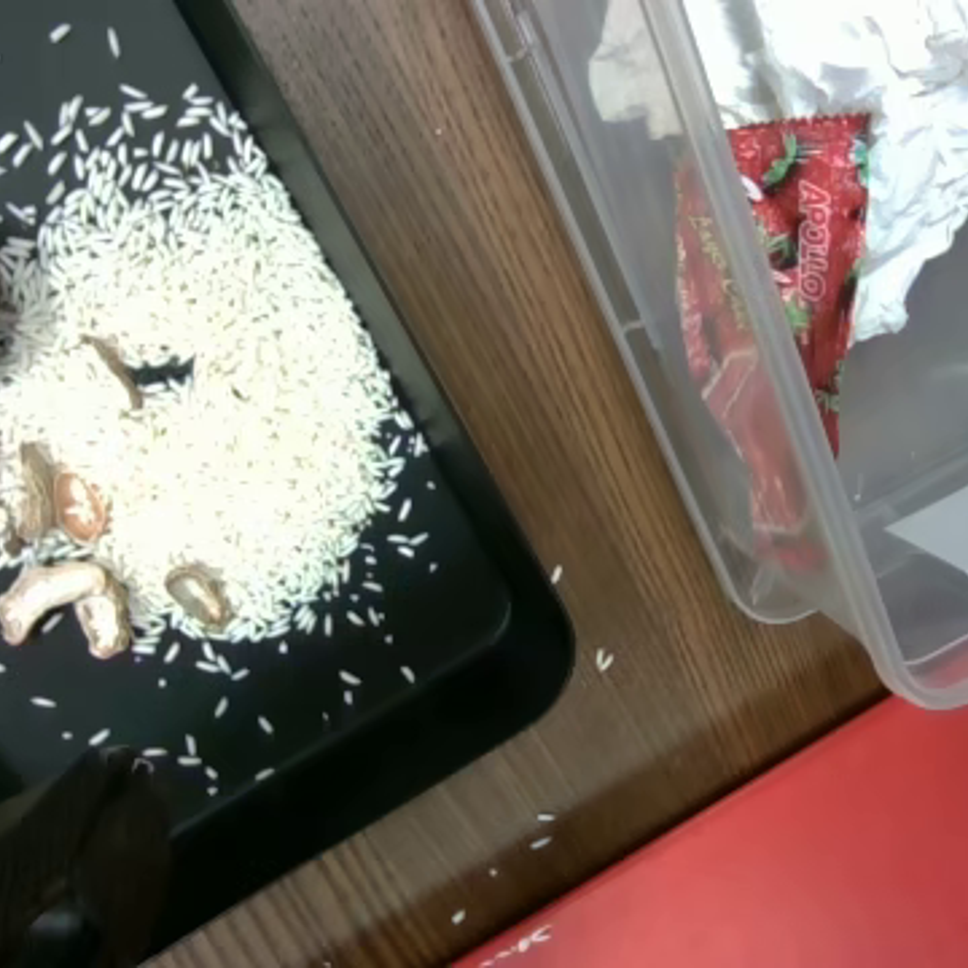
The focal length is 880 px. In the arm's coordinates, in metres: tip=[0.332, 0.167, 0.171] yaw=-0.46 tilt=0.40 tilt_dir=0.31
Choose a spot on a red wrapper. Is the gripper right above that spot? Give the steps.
Red wrapper: pixel (799, 157)
Spot straight below the gripper: (409, 494)
Offset right in the image ~ 0.111 m
Offset up in the image ~ 0.100 m
Image right, in the arm's axes = (cos(yaw), sin(yaw)) = (cos(-0.46), sin(-0.46)) = (0.896, -0.444)
Image up, in the arm's axes = (-sin(yaw), cos(yaw)) = (0.444, 0.896)
Move = offset right * image right + offset up * image up = 0.111 * (0.896, -0.444) + 0.100 * (0.444, 0.896) = (0.144, 0.040) m
Goal = tip + move = (0.332, 0.167) + (0.144, 0.040) = (0.476, 0.207) m
Distance to move = sqrt(0.144**2 + 0.040**2) = 0.149 m
Lined up (within 0.02 m)? 0.149 >= 0.02, so no
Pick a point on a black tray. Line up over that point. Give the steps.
Black tray: pixel (477, 622)
Spot straight below the gripper: (409, 494)
Offset right in the image ~ 0.020 m
Offset up in the image ~ -0.043 m
Image right, in the arm's axes = (cos(yaw), sin(yaw)) = (cos(-0.46), sin(-0.46)) = (0.896, -0.444)
Image up, in the arm's axes = (-sin(yaw), cos(yaw)) = (0.444, 0.896)
Move = offset right * image right + offset up * image up = 0.020 * (0.896, -0.444) + (-0.043) * (0.444, 0.896) = (-0.001, -0.047) m
Goal = tip + move = (0.332, 0.167) + (-0.001, -0.047) = (0.331, 0.120) m
Distance to move = sqrt((-0.001)**2 + (-0.047)**2) = 0.047 m
Lined up before the move (within 0.02 m)? 0.047 >= 0.02, so no
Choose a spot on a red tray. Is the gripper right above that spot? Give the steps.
Red tray: pixel (829, 869)
Spot straight below the gripper: (409, 494)
Offset right in the image ~ 0.160 m
Offset up in the image ~ -0.160 m
Image right, in the arm's axes = (cos(yaw), sin(yaw)) = (cos(-0.46), sin(-0.46)) = (0.896, -0.444)
Image up, in the arm's axes = (-sin(yaw), cos(yaw)) = (0.444, 0.896)
Move = offset right * image right + offset up * image up = 0.160 * (0.896, -0.444) + (-0.160) * (0.444, 0.896) = (0.072, -0.214) m
Goal = tip + move = (0.332, 0.167) + (0.072, -0.214) = (0.404, -0.047) m
Distance to move = sqrt(0.072**2 + (-0.214)**2) = 0.226 m
Lined up (within 0.02 m)? 0.226 >= 0.02, so no
